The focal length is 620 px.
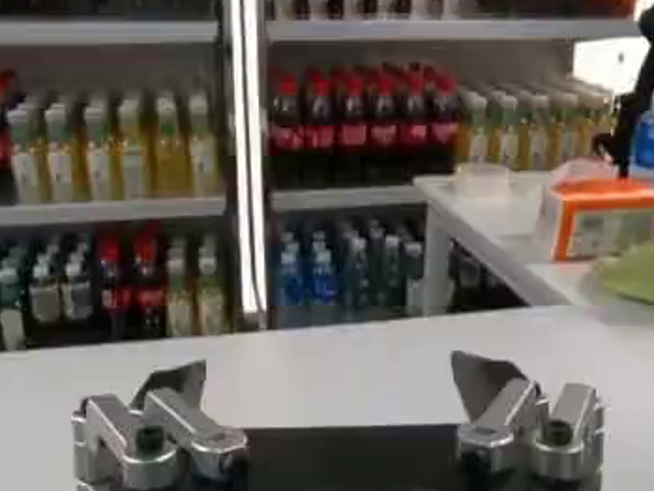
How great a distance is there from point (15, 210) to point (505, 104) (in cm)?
108.4

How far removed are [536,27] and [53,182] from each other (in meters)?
1.092

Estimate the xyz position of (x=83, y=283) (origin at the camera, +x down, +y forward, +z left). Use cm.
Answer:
(8.4, 134.4, 53.3)

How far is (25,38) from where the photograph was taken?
1.182 meters

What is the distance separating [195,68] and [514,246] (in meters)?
1.043

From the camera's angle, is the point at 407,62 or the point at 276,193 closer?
the point at 276,193

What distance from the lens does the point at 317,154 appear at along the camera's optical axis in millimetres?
1380

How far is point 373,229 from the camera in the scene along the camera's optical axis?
1512 mm

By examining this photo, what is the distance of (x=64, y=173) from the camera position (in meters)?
1.273

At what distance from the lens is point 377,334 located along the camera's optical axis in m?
0.631

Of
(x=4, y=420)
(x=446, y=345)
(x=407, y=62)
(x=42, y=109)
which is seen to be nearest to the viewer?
(x=4, y=420)

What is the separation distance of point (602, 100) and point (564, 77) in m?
0.207

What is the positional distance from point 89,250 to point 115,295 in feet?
0.510

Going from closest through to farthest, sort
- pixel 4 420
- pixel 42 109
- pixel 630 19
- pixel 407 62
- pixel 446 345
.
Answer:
1. pixel 4 420
2. pixel 446 345
3. pixel 42 109
4. pixel 630 19
5. pixel 407 62

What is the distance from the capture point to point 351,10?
1313mm

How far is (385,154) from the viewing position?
1404 mm

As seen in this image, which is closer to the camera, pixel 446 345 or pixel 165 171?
pixel 446 345

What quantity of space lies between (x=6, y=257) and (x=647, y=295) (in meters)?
1.315

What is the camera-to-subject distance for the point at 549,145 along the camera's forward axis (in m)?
1.460

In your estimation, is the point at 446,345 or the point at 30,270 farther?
the point at 30,270

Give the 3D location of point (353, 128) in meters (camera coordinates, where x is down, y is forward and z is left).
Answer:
(-0.257, 1.366, -0.057)

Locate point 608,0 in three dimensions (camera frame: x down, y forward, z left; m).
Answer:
(-0.562, 1.424, -0.647)

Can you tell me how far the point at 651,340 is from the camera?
2.052ft
